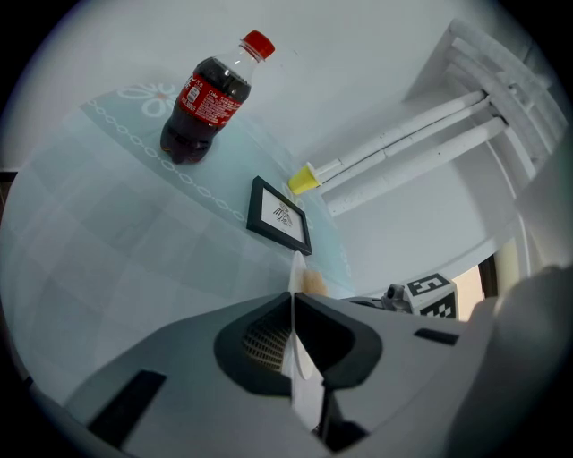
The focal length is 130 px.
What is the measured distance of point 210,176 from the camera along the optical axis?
0.17m

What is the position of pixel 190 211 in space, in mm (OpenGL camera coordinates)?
(-105, 19, -127)

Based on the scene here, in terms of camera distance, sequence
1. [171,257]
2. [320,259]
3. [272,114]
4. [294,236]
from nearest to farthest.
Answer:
[171,257] → [294,236] → [320,259] → [272,114]

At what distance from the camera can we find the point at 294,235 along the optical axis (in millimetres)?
261

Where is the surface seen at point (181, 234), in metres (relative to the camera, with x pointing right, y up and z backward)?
(-0.102, -0.005, -0.111)

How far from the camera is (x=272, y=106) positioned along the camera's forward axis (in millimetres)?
487

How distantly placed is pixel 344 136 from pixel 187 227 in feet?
3.37

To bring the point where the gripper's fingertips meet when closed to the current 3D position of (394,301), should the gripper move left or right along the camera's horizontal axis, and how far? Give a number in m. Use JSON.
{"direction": "right", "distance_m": 0.146}

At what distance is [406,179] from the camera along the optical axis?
1.569 ft

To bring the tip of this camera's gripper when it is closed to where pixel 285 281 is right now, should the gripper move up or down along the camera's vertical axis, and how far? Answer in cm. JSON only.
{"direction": "down", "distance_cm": 2.6}

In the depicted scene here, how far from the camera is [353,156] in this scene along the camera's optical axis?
22.88 inches

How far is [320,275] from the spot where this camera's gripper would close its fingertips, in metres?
0.11

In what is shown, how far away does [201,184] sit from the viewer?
151mm

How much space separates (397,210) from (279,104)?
80.7cm

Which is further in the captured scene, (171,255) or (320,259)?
(320,259)

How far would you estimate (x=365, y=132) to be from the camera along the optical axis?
71.3 centimetres

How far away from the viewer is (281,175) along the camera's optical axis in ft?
1.18

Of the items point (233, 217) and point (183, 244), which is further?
point (233, 217)

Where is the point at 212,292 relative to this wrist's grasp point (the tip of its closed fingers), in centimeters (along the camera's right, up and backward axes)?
(-7.9, -0.7, -0.3)

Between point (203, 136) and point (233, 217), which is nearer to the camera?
point (203, 136)

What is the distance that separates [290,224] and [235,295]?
16.8 centimetres

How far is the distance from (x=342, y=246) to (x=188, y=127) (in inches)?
24.05

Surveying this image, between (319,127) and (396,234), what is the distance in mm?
760

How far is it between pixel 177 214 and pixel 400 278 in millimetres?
976

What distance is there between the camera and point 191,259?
110mm

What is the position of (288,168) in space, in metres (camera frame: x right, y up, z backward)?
(0.004, 0.206, -0.434)

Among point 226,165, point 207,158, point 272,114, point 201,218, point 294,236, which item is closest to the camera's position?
point 201,218
